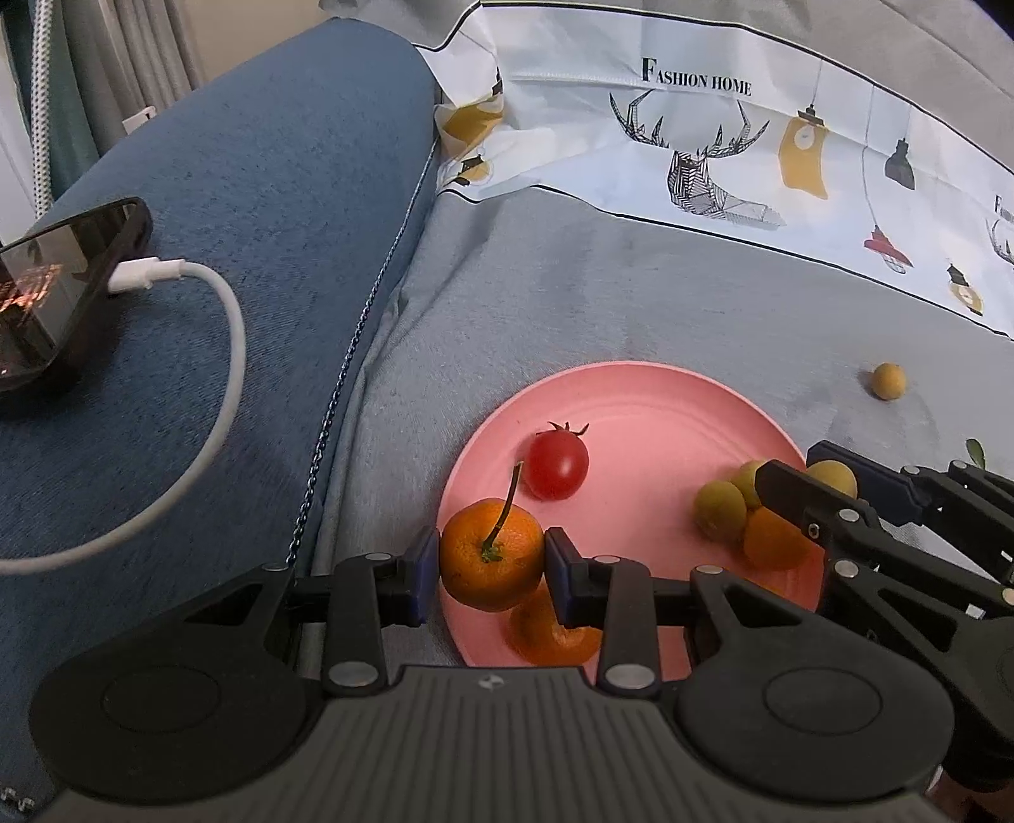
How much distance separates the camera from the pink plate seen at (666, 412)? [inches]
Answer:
9.9
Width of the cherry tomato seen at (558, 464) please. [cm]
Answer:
3.2
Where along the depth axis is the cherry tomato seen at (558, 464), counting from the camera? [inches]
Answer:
8.7
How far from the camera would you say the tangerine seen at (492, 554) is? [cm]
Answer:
13.8
